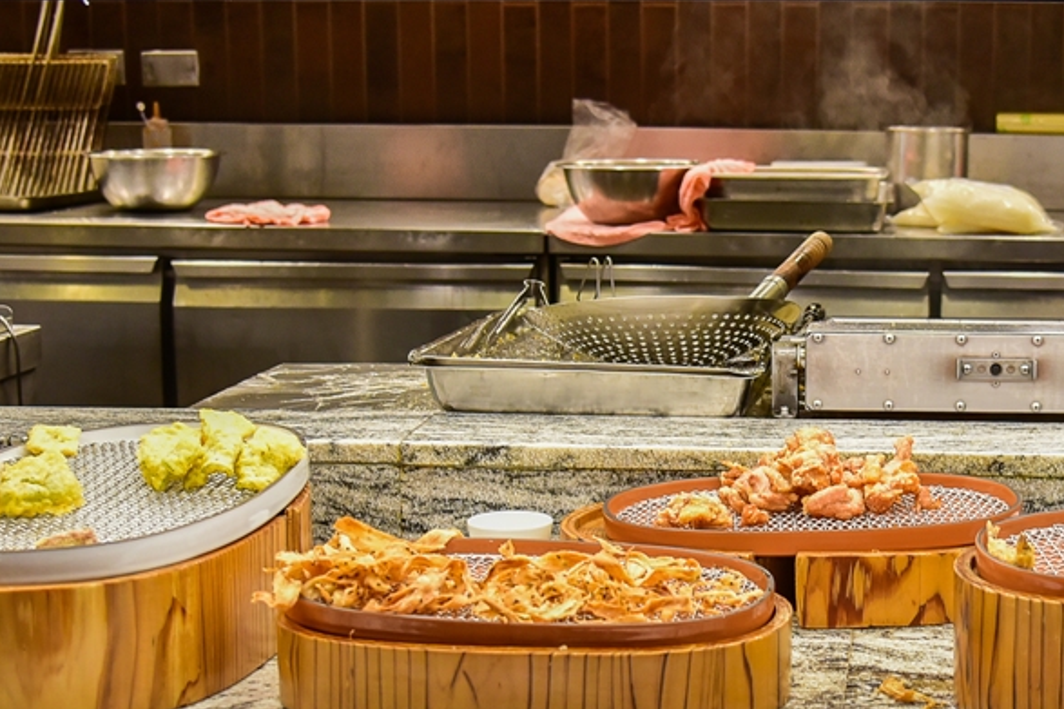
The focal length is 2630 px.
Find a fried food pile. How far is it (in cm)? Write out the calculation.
Position in the image: (504, 582)
Edges: (278, 573), (760, 592)
Size in the image = √((760 − 278)² + (592 − 573)²) = 482 px
True size ≈ 36.1 cm
Depth = focal length × true size ÷ size in the image = 2630 × 36.1 ÷ 482 = 197.0 cm
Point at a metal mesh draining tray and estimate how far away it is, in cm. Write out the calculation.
Position in the image: (546, 630)
Edges: (287, 621), (774, 601)
Size in the image = √((774 − 287)² + (621 − 601)²) = 487 px
True size ≈ 35.2 cm
Depth = focal length × true size ÷ size in the image = 2630 × 35.2 ÷ 487 = 190.1 cm
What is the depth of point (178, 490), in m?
2.063
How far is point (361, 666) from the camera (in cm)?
190.1
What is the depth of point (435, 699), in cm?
189.3
